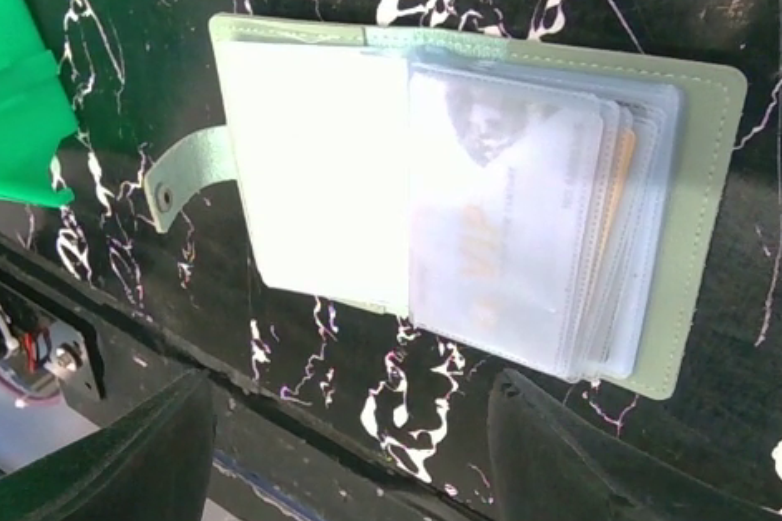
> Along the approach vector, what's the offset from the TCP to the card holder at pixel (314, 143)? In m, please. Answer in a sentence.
Moving straight along its axis, the tool tip reaches the level of the card holder at pixel (314, 143) after 0.101m.
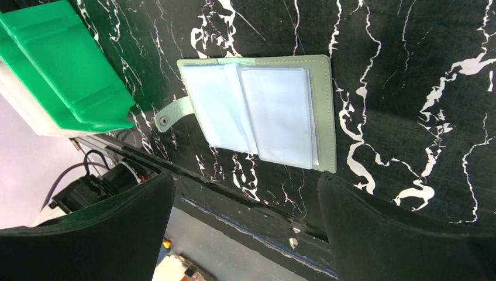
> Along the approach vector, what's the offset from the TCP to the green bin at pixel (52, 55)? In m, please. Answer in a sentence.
Moving straight along its axis, the tool tip reaches the level of the green bin at pixel (52, 55) after 0.184m.
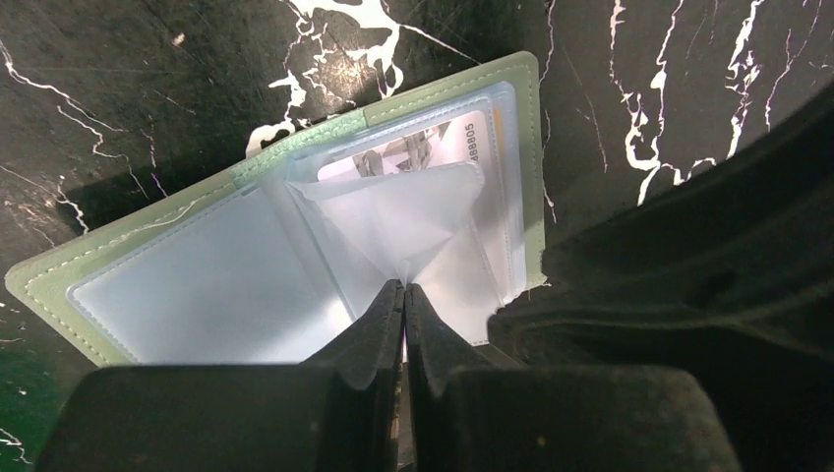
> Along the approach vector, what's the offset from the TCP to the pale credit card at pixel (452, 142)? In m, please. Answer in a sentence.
Moving straight along its axis, the tool tip reaches the level of the pale credit card at pixel (452, 142) after 0.034m.
